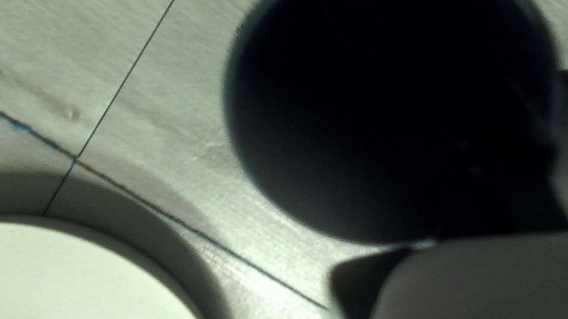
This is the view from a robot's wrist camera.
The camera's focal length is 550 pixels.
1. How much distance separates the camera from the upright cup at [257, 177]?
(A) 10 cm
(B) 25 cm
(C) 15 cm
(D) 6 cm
(C) 15 cm
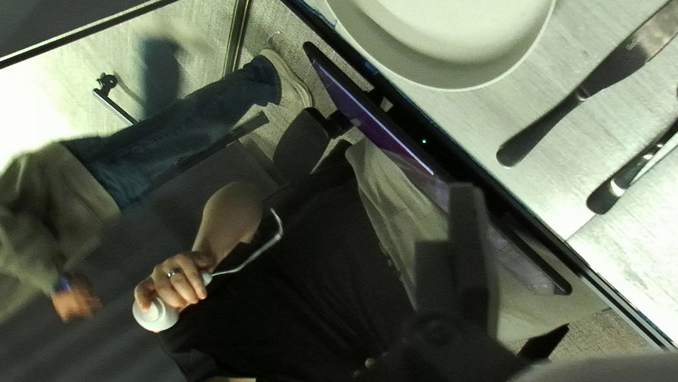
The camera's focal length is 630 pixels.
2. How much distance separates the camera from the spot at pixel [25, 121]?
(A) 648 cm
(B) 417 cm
(B) 417 cm
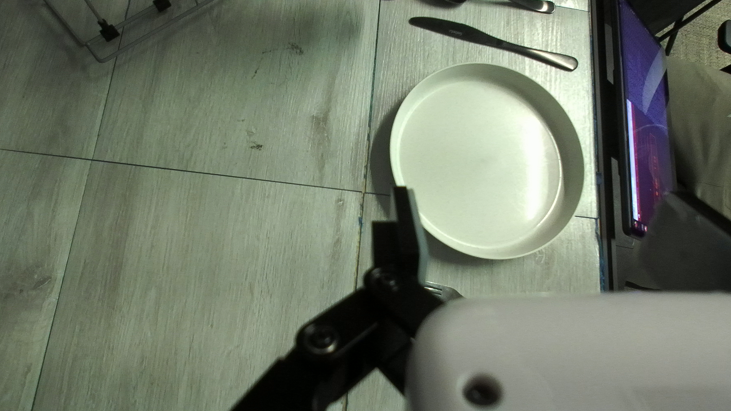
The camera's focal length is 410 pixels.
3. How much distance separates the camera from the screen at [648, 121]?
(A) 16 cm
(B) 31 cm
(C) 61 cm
(C) 61 cm
